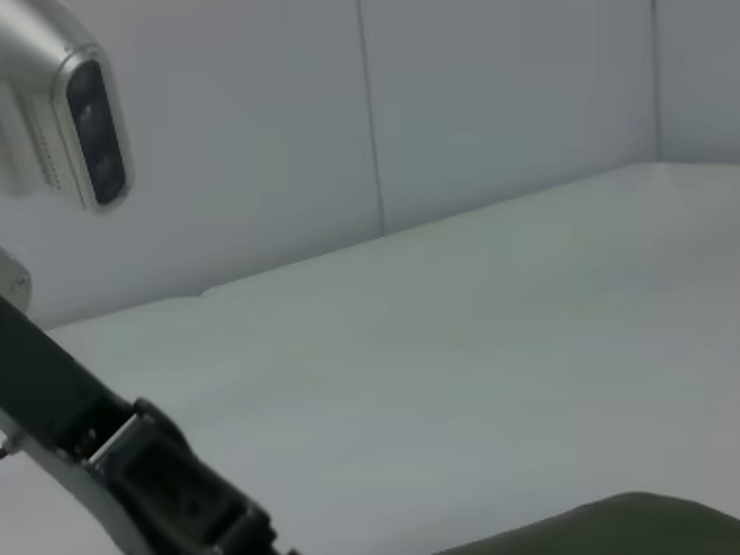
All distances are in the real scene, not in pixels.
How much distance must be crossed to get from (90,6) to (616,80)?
0.608 metres

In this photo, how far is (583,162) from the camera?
4.179 ft

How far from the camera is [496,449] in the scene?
0.580 meters

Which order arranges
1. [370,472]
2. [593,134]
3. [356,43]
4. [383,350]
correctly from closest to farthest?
[370,472] < [383,350] < [356,43] < [593,134]

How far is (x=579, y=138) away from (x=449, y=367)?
0.611 meters

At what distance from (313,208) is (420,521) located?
0.590 metres

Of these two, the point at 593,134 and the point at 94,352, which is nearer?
the point at 94,352

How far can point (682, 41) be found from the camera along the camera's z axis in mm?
1268

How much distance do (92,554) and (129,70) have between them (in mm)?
514

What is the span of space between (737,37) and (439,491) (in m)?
0.829

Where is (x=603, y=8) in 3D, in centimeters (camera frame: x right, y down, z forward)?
(24.5, -28.3, 125.4)

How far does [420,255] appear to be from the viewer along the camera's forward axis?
3.357 feet

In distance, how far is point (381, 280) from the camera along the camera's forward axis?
3.129 ft

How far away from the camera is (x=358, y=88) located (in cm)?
108.2

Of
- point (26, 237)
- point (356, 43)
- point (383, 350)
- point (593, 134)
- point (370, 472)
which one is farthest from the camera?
point (593, 134)

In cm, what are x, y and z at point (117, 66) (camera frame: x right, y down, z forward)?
(-20.1, -16.8, 93.5)

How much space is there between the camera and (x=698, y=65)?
1.259 meters

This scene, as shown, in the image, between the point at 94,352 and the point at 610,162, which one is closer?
the point at 94,352

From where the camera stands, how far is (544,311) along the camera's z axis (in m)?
0.810

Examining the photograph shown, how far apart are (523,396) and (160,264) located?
0.428m

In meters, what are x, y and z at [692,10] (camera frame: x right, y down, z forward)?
(0.335, -0.278, 1.247)

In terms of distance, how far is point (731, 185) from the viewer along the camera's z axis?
1150mm
